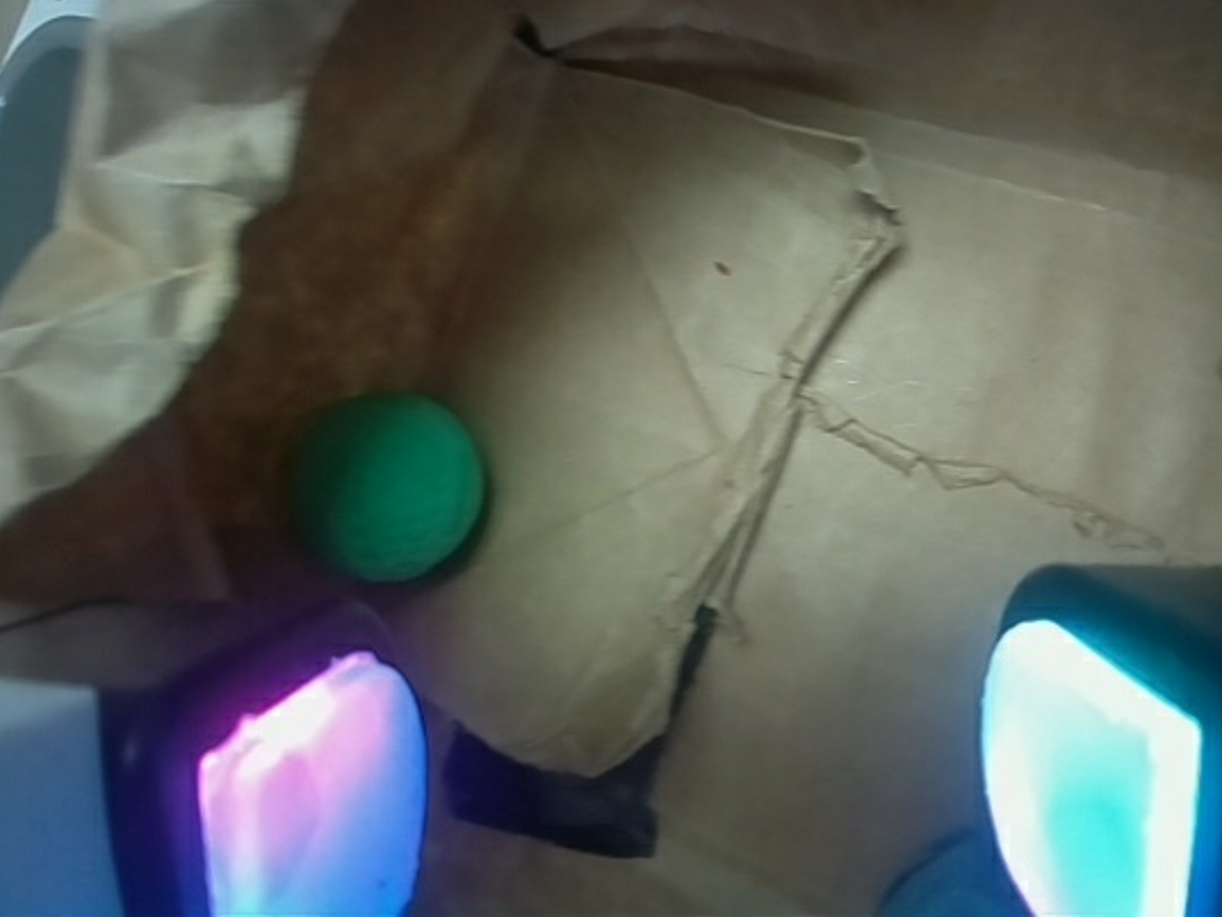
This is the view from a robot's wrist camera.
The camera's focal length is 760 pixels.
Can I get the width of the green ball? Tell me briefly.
To fit around the green ball, the fingers should spread 0.038 m.
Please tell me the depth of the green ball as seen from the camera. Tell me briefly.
Along the camera's viewing axis, the green ball is 0.150 m out.
